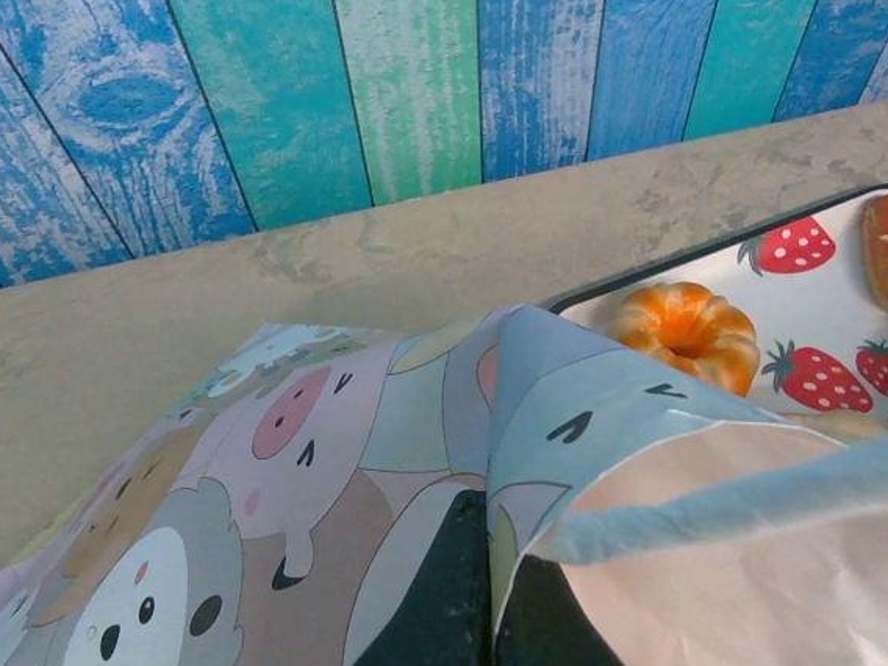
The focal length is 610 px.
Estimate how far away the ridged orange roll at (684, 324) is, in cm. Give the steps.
Physical span ~ 8.1 cm
Edge pixels: (626, 298), (758, 358)
Apparent span = sqrt((758 - 626)**2 + (358 - 298)**2) = 145 px
Distance = focal length * physical span / apparent span = 610 * 8.1 / 145 = 34.1 cm
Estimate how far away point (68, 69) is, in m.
0.364
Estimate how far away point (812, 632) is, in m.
0.124
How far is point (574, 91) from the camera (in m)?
0.484
